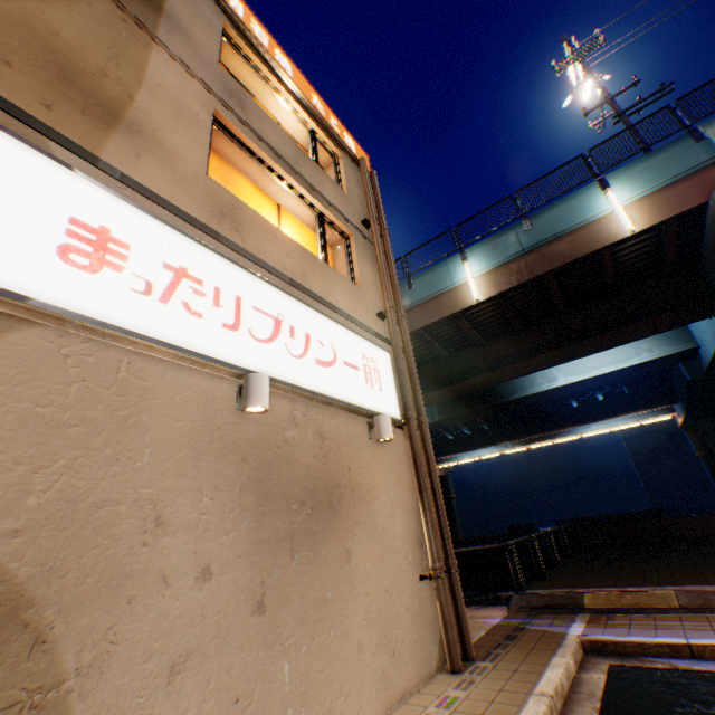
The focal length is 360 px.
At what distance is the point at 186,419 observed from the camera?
3.56 m

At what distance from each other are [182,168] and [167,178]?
401 millimetres

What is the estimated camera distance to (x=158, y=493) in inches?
122

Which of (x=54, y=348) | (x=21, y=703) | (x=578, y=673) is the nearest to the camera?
(x=21, y=703)

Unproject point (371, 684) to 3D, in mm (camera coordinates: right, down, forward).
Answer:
(166, 3888, 4254)

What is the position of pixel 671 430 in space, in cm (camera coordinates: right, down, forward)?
(3532, 822, 4016)

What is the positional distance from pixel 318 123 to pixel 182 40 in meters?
4.17

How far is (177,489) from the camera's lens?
10.7 feet

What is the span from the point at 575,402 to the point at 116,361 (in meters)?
31.8

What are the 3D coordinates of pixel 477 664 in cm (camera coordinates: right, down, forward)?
(181, 461, 538)

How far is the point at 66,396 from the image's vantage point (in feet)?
9.27

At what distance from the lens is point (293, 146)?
7.67m

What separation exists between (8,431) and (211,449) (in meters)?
1.56

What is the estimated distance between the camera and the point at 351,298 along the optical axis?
735 cm

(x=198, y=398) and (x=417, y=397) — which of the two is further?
(x=417, y=397)

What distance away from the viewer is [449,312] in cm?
1425

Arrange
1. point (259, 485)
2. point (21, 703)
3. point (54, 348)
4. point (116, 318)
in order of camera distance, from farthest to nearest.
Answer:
point (259, 485), point (116, 318), point (54, 348), point (21, 703)

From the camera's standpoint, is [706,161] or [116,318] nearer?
[116,318]

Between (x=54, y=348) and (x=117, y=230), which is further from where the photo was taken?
(x=117, y=230)

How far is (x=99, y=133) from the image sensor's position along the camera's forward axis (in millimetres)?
3920

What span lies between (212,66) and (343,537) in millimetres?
7963

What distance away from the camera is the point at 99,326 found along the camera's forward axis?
2.99 meters

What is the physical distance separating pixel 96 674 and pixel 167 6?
859 cm
